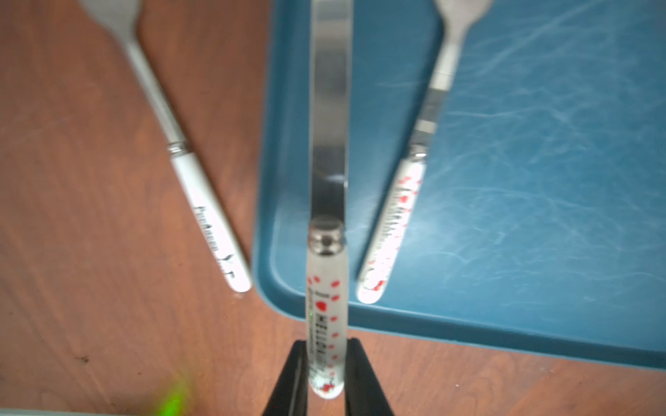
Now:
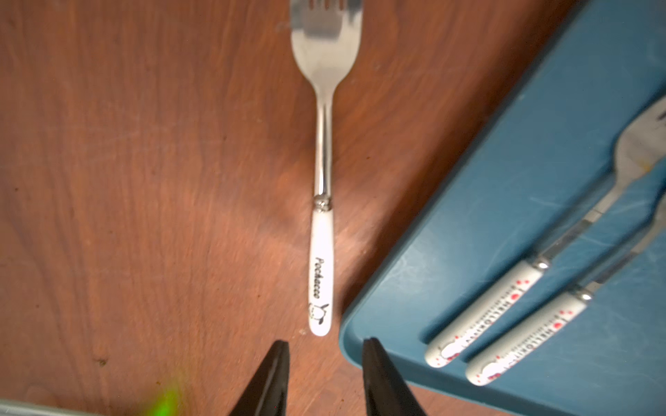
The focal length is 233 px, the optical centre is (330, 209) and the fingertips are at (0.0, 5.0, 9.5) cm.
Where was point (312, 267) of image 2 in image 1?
[197, 218]
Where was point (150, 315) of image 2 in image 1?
[99, 305]
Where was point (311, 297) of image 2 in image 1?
[212, 251]
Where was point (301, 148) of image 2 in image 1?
[139, 100]
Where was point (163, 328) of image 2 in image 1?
[116, 316]
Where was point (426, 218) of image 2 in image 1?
[281, 137]
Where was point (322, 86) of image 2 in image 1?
[121, 29]
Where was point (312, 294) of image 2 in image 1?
[210, 247]
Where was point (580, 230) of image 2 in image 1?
[438, 101]
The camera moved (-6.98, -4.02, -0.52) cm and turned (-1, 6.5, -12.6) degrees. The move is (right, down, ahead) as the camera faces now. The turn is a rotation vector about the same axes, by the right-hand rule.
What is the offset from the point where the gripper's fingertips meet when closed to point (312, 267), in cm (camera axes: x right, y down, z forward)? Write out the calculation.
Match in image 1: (197, 218)
Lens distortion: small
Without the rotation = (197, 218) rotated by (1, -6.5, 12.6) degrees = (161, 180)
Parallax in x = 161 - 312 = -151 px
Pixels from centre = 161 - 330 = -169 px
Depth = (focal length · move right - pixels from centre · move ahead) / parallax = (233 · (-6.98) - (-169) · (-0.52)) / (-151) = (-1626.34 - 87.88) / (-151) = -1714.22 / (-151) = 11.4 cm
Right of the camera = (x - centre x) · depth / focal length = (312 - 330) · 11.4 / 233 = -0.9 cm
Down from the camera = (y - centre y) · depth / focal length = (267 - 209) · 11.4 / 233 = 2.8 cm
Offset = (right, down, depth) - fingertips = (-0.9, 2.8, 11.4) - (0.0, 5.0, 9.5) = (-0.9, -2.2, 1.9) cm
Is that point where the fingertips would close? no
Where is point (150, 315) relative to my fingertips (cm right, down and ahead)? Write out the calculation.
Match in image 1: (99, 305)
Lens distortion: small
Without the rotation = (99, 305) rotated by (1, -6.5, 12.6) degrees = (23, 251)
Parallax in x = 23 - 150 = -127 px
Pixels from centre = 23 - 330 = -307 px
Depth = (focal length · move right - pixels from centre · move ahead) / parallax = (233 · (-6.98) - (-307) · (-0.52)) / (-127) = (-1626.34 - 159.64) / (-127) = -1785.98 / (-127) = 14.1 cm
Right of the camera ≈ -10.9 cm
Down from the camera ≈ 6.0 cm
Offset = (right, down, depth) - fingertips = (-10.9, 6.0, 14.1) - (0.0, 5.0, 9.5) = (-10.9, 1.0, 4.6) cm
Is that point where the fingertips would close? no
